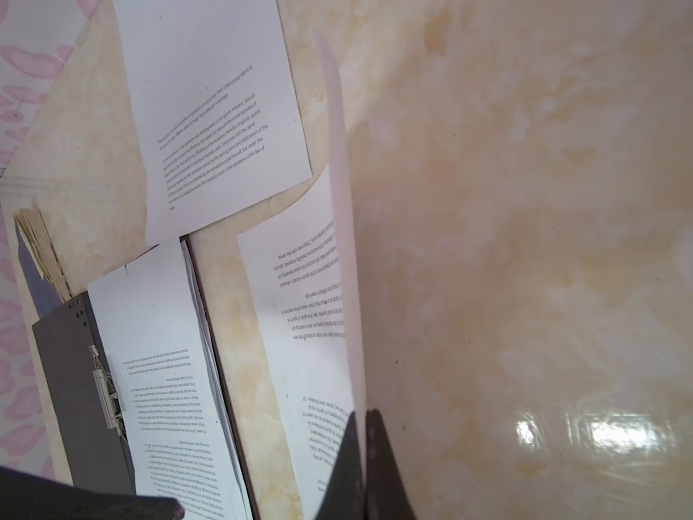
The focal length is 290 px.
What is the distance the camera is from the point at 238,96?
0.236m

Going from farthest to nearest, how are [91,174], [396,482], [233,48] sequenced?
[91,174] > [233,48] > [396,482]

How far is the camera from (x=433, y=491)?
0.175m

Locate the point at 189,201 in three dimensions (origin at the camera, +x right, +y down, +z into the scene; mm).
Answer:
(-146, -52, 282)

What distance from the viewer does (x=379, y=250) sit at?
181 mm

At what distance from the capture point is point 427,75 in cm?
15.6

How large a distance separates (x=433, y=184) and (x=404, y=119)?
4.0cm

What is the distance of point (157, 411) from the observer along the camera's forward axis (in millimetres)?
346

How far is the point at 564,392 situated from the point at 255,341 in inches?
8.49

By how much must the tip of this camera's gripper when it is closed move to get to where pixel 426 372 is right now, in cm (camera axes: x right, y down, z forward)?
(4.4, 1.2, 7.7)

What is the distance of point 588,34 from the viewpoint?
0.119 m

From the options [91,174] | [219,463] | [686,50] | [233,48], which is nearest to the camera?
[686,50]

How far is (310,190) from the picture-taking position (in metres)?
0.204

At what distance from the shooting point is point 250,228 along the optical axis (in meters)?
0.242

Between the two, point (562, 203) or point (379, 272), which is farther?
point (379, 272)

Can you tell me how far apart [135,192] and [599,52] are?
0.405 meters

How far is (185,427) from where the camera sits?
318mm

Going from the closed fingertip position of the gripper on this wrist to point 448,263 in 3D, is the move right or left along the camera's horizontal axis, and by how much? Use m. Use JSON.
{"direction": "right", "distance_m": 0.053}

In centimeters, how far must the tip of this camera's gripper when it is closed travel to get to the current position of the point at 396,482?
3.0

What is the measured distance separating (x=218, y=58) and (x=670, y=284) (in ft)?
1.039

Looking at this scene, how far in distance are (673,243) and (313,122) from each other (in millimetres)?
196

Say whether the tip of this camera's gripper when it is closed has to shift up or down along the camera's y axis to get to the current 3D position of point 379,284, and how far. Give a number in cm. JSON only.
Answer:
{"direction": "up", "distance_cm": 3.6}

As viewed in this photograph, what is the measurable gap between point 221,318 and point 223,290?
0.026 meters

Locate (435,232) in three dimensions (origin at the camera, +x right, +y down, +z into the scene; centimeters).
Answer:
(5.1, -1.5, 16.1)

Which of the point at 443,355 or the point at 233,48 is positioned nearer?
the point at 443,355

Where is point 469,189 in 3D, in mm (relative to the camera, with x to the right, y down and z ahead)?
(65, -35, 150)

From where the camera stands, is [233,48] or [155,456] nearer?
[233,48]
